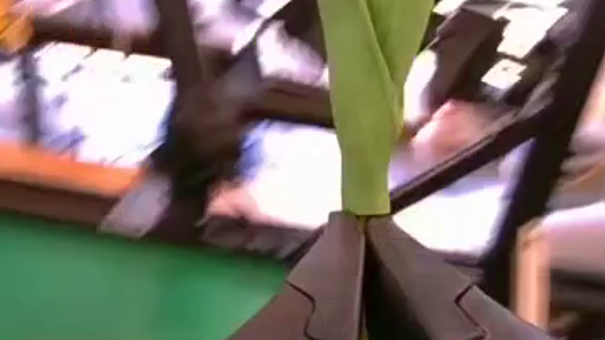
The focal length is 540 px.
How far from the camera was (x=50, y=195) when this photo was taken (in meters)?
0.662

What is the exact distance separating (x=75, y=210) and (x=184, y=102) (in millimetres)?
208

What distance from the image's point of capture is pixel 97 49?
915mm

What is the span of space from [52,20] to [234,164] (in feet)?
1.746

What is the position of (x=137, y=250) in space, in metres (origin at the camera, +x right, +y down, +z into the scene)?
(-0.183, 0.089, 0.608)

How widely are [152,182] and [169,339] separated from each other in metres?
0.264

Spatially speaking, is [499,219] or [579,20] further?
[499,219]

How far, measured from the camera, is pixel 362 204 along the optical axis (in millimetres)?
112

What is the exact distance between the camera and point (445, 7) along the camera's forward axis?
30.2 centimetres

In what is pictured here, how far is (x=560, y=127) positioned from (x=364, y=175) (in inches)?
18.67

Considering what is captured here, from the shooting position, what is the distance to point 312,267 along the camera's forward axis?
0.261 ft

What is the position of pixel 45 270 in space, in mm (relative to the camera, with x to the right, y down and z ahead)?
(-261, 102, 559)

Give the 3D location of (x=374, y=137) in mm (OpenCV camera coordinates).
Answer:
(15, -7, 110)

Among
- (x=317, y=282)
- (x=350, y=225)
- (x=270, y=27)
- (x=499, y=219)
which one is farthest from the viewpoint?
(x=499, y=219)

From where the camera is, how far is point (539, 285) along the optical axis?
1.841 ft

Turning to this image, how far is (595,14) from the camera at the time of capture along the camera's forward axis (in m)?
0.464

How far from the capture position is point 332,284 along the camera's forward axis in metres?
0.074

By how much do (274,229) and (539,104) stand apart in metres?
0.326

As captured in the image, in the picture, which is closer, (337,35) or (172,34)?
(337,35)

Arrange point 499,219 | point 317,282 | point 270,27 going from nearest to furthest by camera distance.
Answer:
point 317,282 → point 270,27 → point 499,219

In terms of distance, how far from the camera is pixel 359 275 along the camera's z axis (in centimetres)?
7.8
